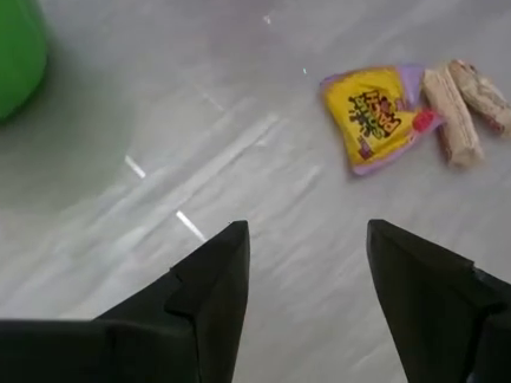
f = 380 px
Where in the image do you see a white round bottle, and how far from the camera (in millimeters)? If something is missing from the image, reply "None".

None

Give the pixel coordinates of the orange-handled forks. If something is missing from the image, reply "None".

None

